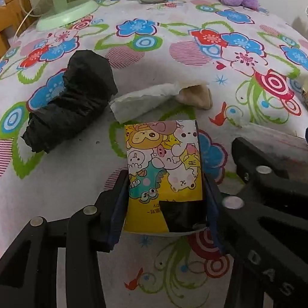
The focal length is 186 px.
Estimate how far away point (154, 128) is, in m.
0.119
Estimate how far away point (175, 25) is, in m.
0.278
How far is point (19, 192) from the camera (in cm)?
11.5
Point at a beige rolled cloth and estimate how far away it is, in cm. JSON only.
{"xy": [197, 96], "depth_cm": 15.6}
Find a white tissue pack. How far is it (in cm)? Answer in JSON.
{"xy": [144, 101], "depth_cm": 14.5}
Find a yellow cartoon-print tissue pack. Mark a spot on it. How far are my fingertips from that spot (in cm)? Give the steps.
Where the fingertips would meet: at (164, 176), depth ~ 13.1 cm
Yellow cartoon-print tissue pack: at (162, 167), depth ~ 10.4 cm
Forward = object depth - fingertip depth = 10.4 - 13.1 = -2.7 cm
Right of the fingertips ~ -0.1 cm
Down from the fingertips ~ -1.2 cm
Total distance = sqrt(forward**2 + right**2 + down**2) = sqrt((-2.7)**2 + (-0.1)**2 + (-1.2)**2) = 3.0 cm
